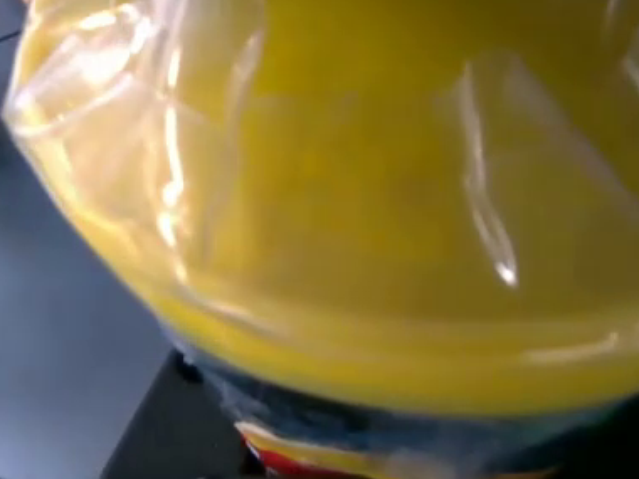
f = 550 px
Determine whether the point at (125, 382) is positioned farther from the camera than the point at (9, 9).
Nope.

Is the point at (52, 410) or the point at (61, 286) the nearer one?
The point at (52, 410).

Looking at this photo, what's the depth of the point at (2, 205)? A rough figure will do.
348mm.

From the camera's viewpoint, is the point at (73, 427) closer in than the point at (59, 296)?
Yep.

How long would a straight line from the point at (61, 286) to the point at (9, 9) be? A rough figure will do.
298mm.

